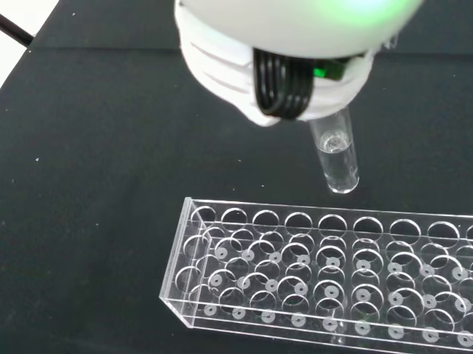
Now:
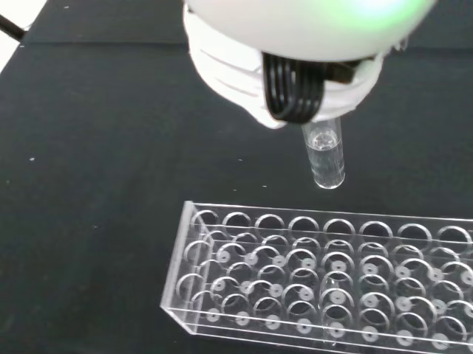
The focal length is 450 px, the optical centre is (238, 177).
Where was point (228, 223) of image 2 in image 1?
[225, 219]
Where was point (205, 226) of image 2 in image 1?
[203, 222]
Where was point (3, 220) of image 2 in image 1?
[8, 218]
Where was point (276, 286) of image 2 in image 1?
[271, 281]
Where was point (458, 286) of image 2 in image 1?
[448, 280]
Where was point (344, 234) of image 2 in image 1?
[337, 230]
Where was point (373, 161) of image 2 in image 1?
[367, 160]
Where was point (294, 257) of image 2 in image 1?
[290, 253]
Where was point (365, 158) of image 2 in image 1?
[359, 158]
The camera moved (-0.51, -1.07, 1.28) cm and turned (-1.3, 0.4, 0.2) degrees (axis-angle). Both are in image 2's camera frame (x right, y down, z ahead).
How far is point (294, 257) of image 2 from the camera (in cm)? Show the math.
Same point in image 1: (290, 253)
Lens distortion: small
Corrected for the turn = (290, 253) rotated by (1.3, -0.4, -0.2) degrees = (287, 242)
Disparity in y = 242 − 257 = -15 px
Pixels from centre = 242 − 177 = 65 px
Depth = (focal length × move down − pixels from centre × move ahead) ÷ disparity = (450 × (-1.07) − 65 × 1.28) ÷ (-15) = (-481.5 − 83.2) ÷ (-15) = -564.7 ÷ (-15) = 37.6 cm
